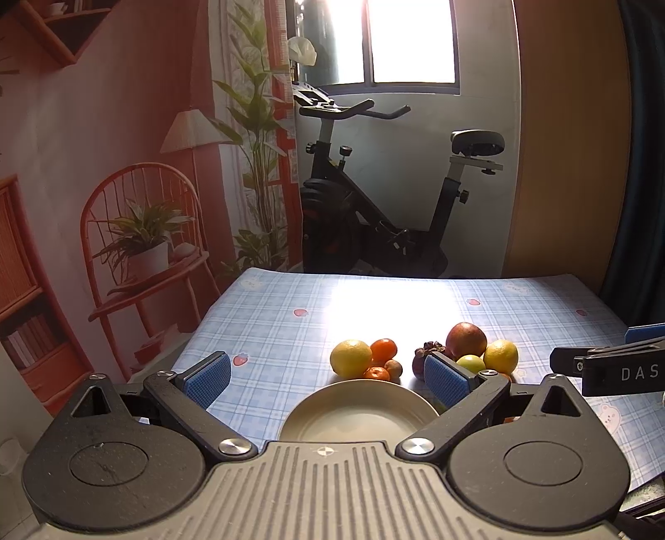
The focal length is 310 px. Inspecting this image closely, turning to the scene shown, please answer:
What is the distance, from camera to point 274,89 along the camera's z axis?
3.291ft

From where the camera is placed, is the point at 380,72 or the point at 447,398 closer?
the point at 447,398

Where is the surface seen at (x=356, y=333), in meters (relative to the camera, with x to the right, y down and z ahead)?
(0.052, 0.088, 0.525)

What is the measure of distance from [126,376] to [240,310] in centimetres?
53.3

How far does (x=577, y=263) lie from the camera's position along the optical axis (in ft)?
2.062

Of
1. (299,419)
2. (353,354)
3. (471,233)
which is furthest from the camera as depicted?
(471,233)

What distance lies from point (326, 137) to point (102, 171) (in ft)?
2.994

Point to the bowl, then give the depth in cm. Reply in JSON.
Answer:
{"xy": [358, 409], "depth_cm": 38.1}

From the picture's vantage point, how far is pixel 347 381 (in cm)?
39.5

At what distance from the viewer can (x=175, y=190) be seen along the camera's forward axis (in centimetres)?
81.6

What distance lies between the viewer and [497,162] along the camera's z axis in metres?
1.077

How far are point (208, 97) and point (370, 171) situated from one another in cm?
88.4

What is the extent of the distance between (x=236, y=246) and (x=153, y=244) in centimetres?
34.0

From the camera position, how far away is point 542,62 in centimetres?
46.5

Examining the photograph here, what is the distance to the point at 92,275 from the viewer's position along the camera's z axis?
2.135 ft

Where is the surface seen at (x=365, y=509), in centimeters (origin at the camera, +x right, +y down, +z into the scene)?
(0.7, 3.9, 4.3)

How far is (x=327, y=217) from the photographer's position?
136.7cm

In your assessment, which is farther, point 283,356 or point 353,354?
point 283,356
